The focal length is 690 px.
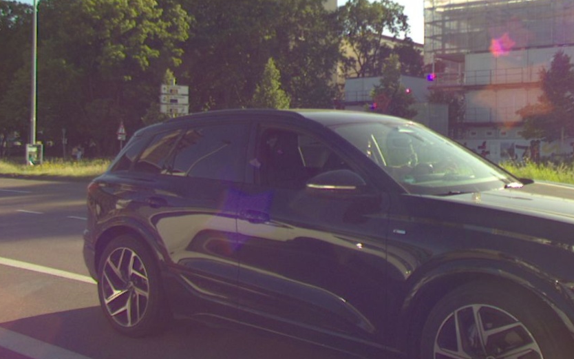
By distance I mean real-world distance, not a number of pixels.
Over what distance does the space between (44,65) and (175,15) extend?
13.4m

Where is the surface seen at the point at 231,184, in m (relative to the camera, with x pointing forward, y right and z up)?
(4.61, -0.37, -0.03)

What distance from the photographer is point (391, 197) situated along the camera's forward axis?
381cm

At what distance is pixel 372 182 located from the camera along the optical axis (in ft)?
12.7

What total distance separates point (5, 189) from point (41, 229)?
10740mm

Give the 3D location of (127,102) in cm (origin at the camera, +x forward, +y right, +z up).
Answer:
(6397, -1487, 703)

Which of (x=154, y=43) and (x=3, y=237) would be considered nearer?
(x=3, y=237)

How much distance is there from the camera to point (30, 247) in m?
9.76

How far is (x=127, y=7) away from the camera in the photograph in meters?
67.3

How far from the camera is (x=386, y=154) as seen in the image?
4750mm

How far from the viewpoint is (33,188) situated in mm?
21503

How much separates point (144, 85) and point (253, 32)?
15.4 meters

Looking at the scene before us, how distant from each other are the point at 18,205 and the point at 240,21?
60.1 metres

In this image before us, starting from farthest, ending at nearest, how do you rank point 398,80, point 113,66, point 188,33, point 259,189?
point 188,33 > point 113,66 > point 398,80 > point 259,189

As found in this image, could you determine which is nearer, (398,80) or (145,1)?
(398,80)

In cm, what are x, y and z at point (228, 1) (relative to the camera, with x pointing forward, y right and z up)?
(7846, -683, 2001)

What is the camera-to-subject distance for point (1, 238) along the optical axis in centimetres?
1060

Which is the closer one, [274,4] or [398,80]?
[398,80]

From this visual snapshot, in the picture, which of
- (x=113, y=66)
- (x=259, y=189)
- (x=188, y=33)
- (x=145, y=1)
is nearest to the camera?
(x=259, y=189)

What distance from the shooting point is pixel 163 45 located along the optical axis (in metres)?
65.4

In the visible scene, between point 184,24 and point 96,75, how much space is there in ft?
31.5

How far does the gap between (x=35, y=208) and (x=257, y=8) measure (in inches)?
2588

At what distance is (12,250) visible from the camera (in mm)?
9575
